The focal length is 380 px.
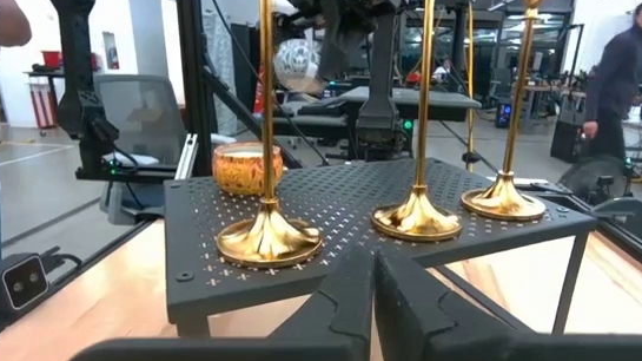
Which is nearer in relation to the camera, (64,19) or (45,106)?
(64,19)

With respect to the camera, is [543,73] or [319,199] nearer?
[319,199]

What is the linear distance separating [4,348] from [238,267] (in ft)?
0.96

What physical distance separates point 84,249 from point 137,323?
2.20m

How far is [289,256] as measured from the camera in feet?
0.73

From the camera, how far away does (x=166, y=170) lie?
0.83m

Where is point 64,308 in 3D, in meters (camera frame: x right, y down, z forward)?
(-0.270, 0.135, 0.407)

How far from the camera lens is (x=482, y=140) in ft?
17.23

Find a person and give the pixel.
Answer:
(617, 78)

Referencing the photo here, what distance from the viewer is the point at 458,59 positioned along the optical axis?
1509 millimetres

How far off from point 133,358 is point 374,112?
70.7 centimetres

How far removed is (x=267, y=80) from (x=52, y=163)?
184.09 inches

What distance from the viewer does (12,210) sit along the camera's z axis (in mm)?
2790

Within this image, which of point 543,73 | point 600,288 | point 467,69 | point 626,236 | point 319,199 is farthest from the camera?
point 543,73

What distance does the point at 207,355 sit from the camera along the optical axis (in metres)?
0.03

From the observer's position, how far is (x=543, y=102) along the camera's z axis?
5.60 metres

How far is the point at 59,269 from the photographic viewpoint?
1.594ft

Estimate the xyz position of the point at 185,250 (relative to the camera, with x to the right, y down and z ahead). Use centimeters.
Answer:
(-8.4, 4.4, 23.9)
